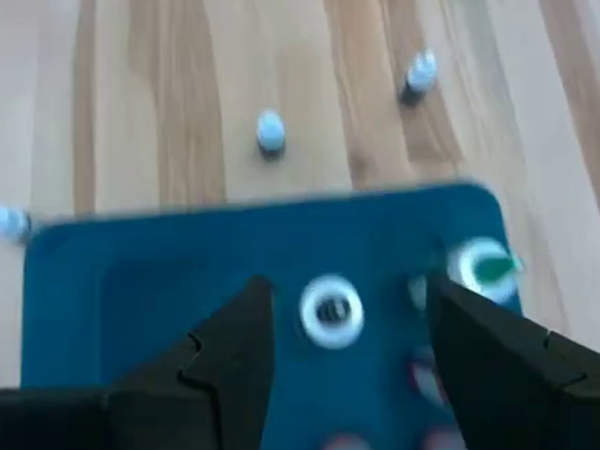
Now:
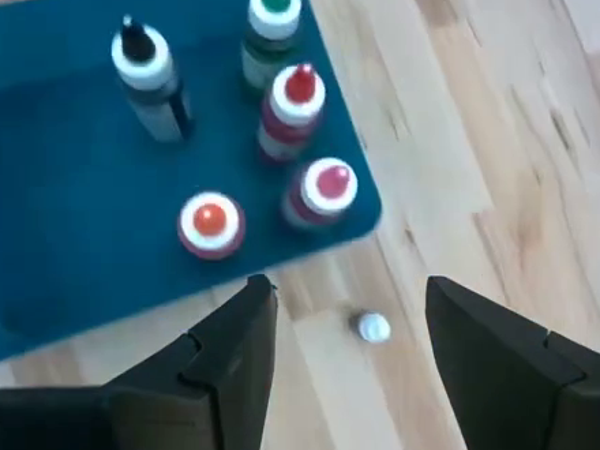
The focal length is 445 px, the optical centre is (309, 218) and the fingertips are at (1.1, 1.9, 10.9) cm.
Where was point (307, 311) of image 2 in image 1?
out of view
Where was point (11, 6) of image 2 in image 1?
[189, 216]
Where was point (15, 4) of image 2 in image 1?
[193, 215]
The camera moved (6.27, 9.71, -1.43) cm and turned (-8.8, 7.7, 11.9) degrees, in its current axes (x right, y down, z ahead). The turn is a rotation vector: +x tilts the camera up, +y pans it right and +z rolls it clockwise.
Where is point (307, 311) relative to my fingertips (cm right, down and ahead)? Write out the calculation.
Match in image 1: out of view, so can't triangulate
Depth ≈ 30.7 cm
Right of the camera = (x - centre x) × depth / focal length = (307 - 309) × 30.7 / 445 = -0.1 cm
Down from the camera = (y - centre y) × depth / focal length = (311 - 218) × 30.7 / 445 = 6.4 cm
From the fingertips = (right, down, depth) - fingertips = (-0.1, 6.4, 30.7) - (1.1, 1.9, 10.9) = (-1.2, 4.5, 19.8) cm
If I closed now, would that point be between the fingertips? no
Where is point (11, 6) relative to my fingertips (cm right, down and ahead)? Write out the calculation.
Match in image 1: (189, 216)
Lens distortion: small
Without the rotation = (189, 216) rotated by (8.8, -7.7, -11.9) degrees = (116, 179)
Disparity in y = 179 - 6 = 173 px
Pixels from centre = 179 - 218 = -39 px
Depth = (focal length × move down - pixels from centre × move ahead) / disparity = (445 × 9.71 - (-39) × (-1.43)) / 173 = (4320.95 - 55.77) / 173 = 4265.18 / 173 = 24.7 cm
Right of the camera ≈ -16.8 cm
Down from the camera ≈ -11.9 cm
From the fingertips = (right, down, depth) - fingertips = (-16.8, -11.9, 24.7) - (1.1, 1.9, 10.9) = (-17.9, -13.8, 13.8) cm
If I closed now, would that point be between the fingertips? no
